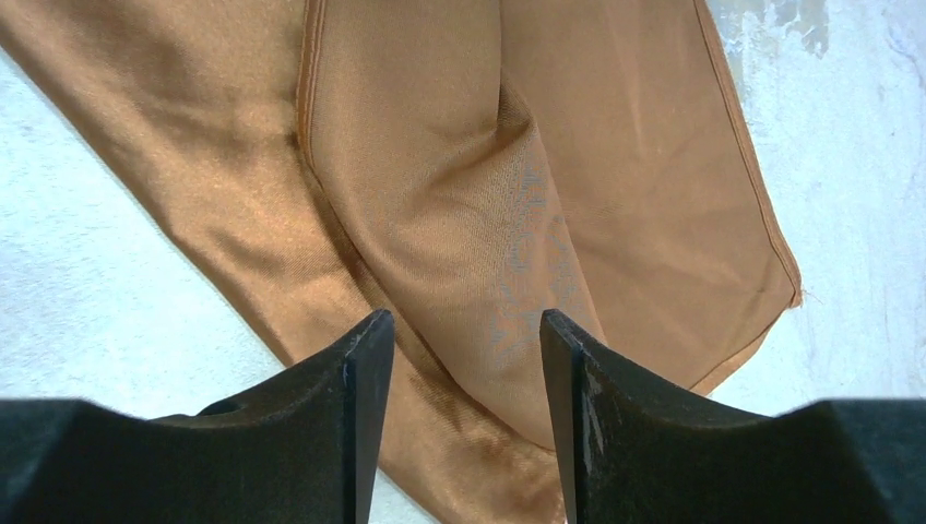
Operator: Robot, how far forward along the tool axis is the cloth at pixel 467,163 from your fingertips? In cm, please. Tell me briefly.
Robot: 6.8 cm from the fingertips.
